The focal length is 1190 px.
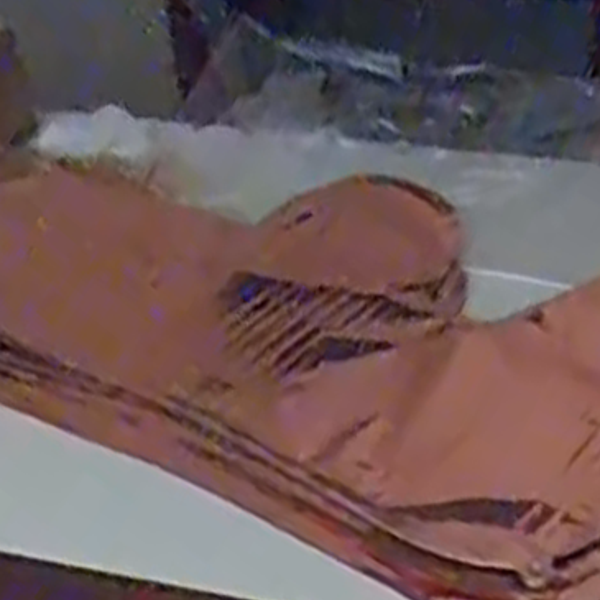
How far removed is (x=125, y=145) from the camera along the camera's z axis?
2.300ft

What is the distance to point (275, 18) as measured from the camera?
28.21 inches

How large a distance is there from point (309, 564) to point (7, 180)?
306mm

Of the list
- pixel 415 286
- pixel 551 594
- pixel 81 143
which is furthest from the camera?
pixel 81 143

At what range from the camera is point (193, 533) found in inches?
18.77

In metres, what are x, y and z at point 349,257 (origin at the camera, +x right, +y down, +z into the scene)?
(0.025, -0.022, 0.612)

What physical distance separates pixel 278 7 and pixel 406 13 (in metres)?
0.08

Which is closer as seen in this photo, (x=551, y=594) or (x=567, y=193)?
(x=551, y=594)

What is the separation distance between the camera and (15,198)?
0.65 meters

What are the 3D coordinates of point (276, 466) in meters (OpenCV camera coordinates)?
(-0.010, 0.069, 0.497)

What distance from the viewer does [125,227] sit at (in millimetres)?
641

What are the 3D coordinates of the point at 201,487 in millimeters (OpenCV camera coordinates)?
(-41, 78, 494)

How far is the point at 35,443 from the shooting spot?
51.8cm

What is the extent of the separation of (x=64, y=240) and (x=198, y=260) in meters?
0.07

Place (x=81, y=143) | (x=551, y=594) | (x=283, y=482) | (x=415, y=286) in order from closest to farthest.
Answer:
1. (x=551, y=594)
2. (x=283, y=482)
3. (x=415, y=286)
4. (x=81, y=143)

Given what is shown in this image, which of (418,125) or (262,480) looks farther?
(418,125)

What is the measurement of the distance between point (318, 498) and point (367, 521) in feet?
0.08

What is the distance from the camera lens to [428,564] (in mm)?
451

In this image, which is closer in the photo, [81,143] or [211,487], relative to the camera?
[211,487]

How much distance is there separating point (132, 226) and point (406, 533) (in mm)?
255

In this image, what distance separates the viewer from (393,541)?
1.514 feet

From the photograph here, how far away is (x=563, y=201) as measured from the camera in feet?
2.38

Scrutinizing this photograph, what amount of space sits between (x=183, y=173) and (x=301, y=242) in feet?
0.36
